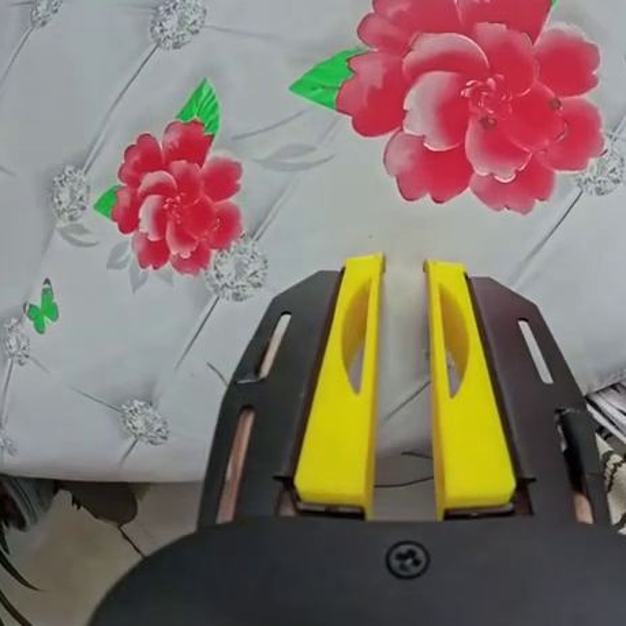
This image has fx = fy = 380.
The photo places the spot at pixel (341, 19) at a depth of 146 millimeters.
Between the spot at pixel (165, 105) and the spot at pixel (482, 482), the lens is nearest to the spot at pixel (482, 482).
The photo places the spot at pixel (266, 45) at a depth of 157 millimeters.
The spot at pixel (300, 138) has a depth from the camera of 168 millimeters.
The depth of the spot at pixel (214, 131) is 175 millimeters.
